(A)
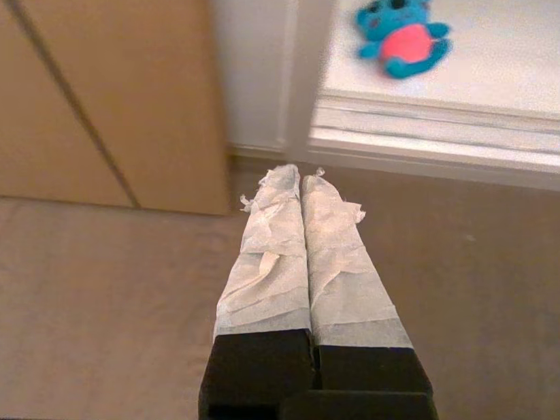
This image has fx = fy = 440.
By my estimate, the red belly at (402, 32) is 0.754 m from the camera.
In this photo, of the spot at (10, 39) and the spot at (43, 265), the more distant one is the spot at (43, 265).
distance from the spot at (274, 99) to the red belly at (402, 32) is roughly 0.278 m
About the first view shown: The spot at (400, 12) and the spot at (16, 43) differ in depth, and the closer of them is the spot at (16, 43).
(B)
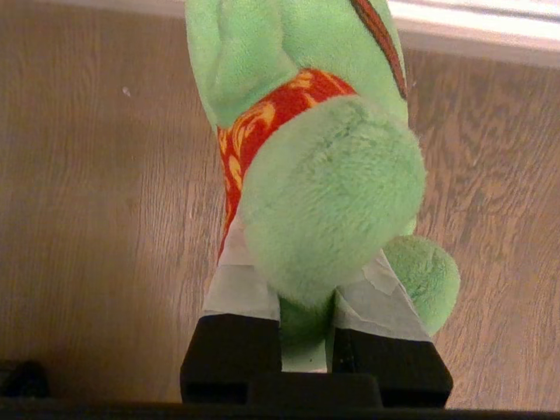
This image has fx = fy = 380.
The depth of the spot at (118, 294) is 0.554 m.
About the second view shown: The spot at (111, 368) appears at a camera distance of 0.566 m.
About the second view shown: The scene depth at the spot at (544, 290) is 0.609 m.
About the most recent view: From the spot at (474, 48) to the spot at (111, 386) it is 0.730 m.
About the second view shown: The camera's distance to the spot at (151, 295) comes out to 0.558 m.
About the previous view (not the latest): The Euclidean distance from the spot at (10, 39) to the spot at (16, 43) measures 0.006 m.
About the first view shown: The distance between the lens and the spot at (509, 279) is 0.754 m.
